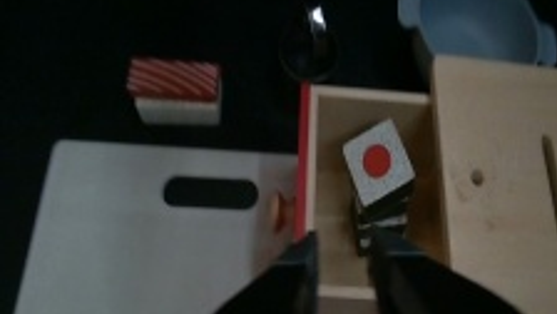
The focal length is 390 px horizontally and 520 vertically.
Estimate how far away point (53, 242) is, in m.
0.28
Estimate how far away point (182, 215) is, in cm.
30.7
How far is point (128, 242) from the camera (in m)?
0.29
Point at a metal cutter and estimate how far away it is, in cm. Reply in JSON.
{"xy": [312, 43], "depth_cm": 36.0}
